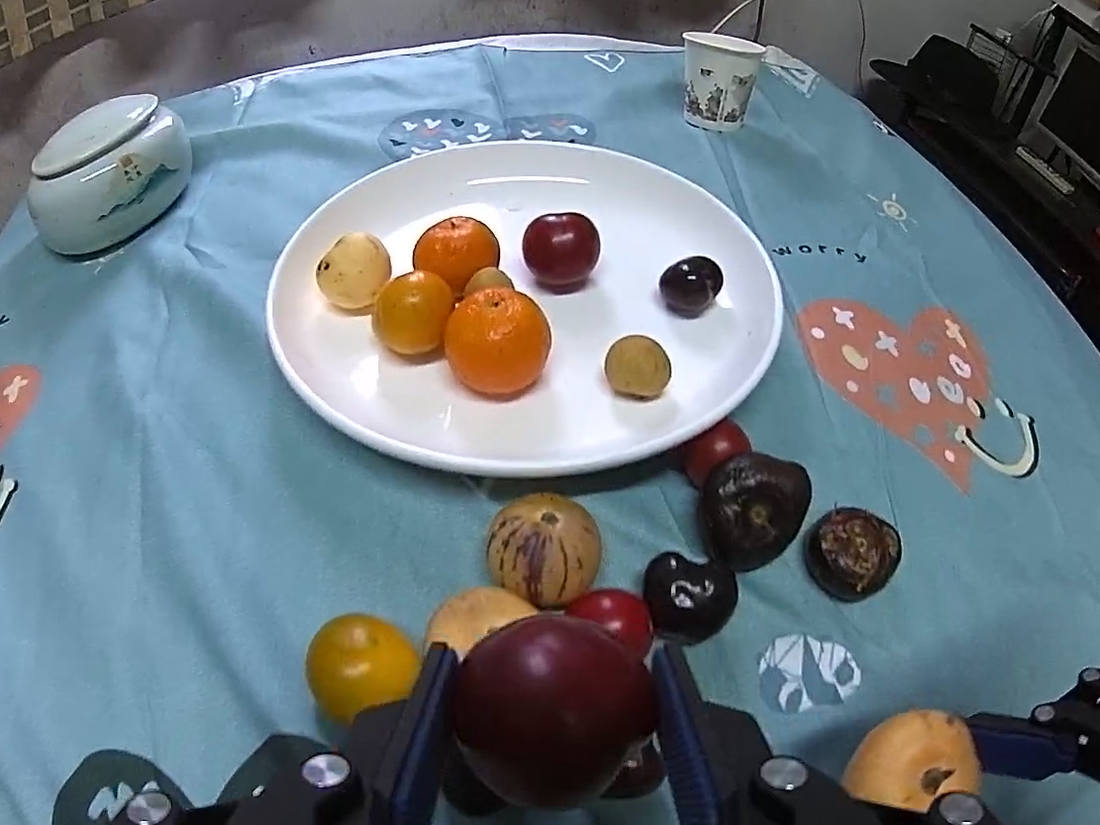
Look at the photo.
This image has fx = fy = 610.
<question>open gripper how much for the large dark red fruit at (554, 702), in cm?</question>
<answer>I'd put it at 3.6cm.</answer>
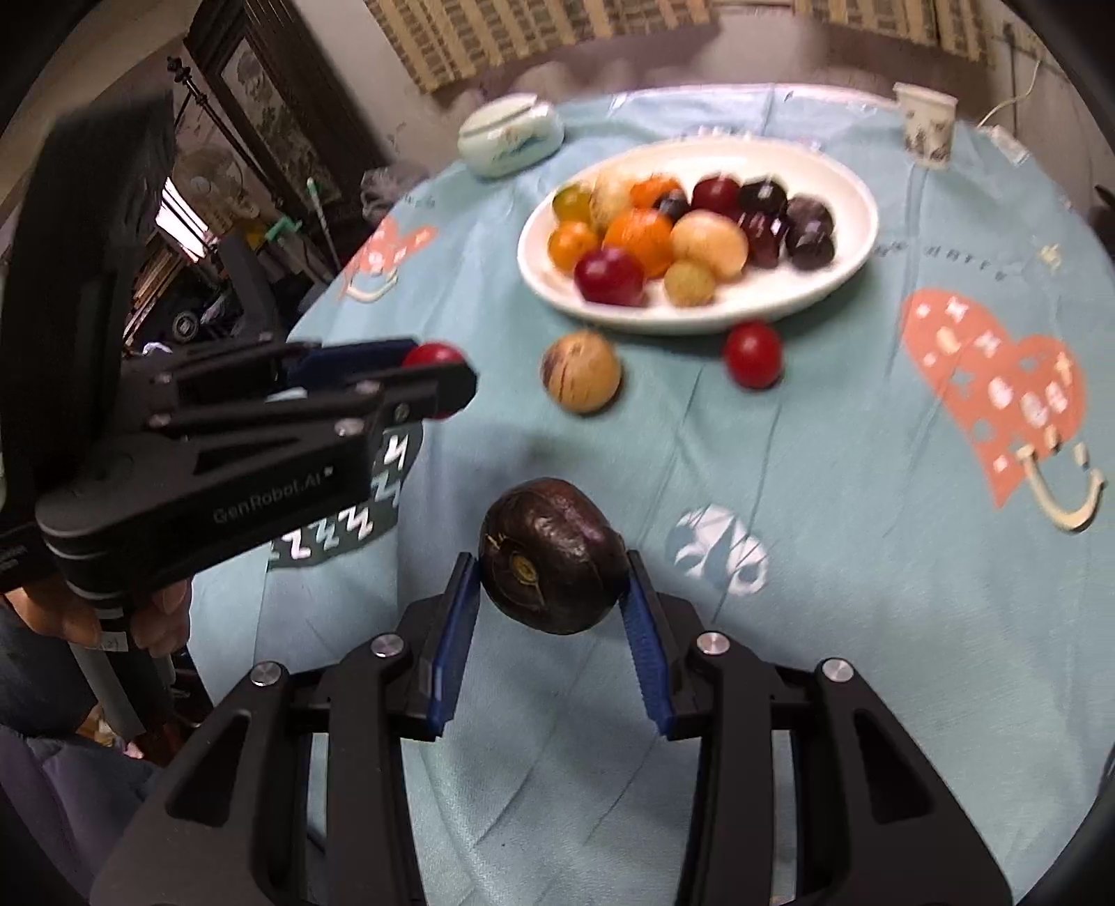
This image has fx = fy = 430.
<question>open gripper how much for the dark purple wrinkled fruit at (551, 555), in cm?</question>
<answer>I'd put it at 4.3cm.</answer>
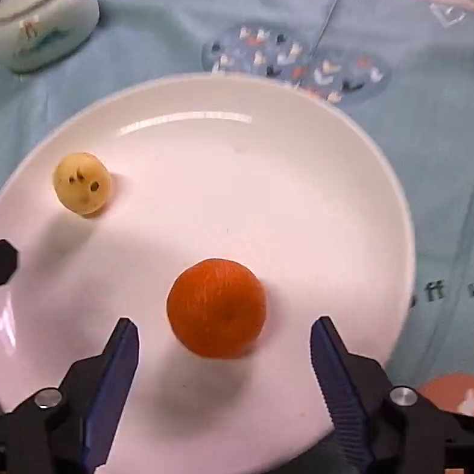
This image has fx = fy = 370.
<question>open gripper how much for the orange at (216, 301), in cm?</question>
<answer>I'd put it at 4.5cm.</answer>
